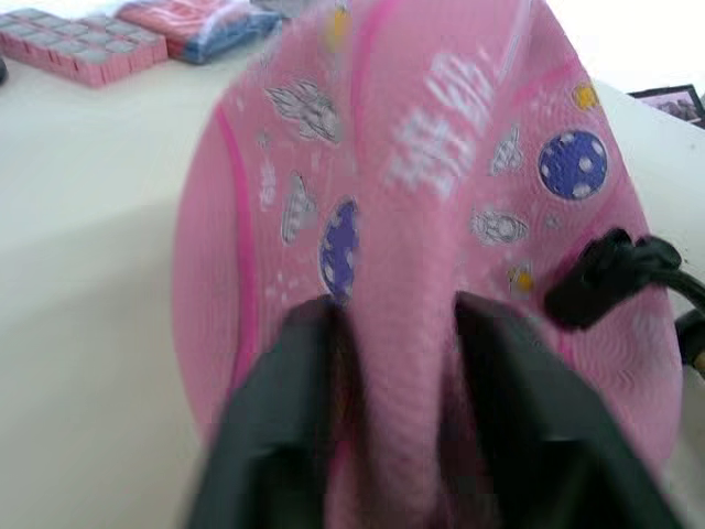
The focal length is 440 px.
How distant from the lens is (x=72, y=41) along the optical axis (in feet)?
1.213

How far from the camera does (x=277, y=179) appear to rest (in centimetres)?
12.3

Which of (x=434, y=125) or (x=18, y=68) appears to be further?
(x=18, y=68)

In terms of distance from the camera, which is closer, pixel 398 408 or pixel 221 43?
pixel 398 408

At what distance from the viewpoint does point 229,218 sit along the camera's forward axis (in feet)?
0.420

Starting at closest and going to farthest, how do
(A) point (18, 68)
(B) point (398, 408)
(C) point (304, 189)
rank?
(B) point (398, 408) < (C) point (304, 189) < (A) point (18, 68)

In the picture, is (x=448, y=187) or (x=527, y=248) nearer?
(x=448, y=187)

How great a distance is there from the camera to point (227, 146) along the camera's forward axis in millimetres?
129

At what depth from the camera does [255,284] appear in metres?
0.123

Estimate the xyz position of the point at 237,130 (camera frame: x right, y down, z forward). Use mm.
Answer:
(-34, -40, 127)

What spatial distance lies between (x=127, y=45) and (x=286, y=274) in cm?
37.7

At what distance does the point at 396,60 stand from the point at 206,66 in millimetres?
401

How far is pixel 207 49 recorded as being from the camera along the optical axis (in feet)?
1.345

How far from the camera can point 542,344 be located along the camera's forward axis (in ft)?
0.225

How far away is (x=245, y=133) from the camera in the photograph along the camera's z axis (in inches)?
4.98

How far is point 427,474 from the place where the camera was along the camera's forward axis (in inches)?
2.59

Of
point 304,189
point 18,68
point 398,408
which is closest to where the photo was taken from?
point 398,408

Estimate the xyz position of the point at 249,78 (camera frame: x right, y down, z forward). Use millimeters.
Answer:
(-30, -54, 124)

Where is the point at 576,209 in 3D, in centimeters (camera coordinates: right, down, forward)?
(7.3, -1.9, 14.1)

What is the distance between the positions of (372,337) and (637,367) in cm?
10.4

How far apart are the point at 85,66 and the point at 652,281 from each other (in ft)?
1.353

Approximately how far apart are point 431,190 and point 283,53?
73mm
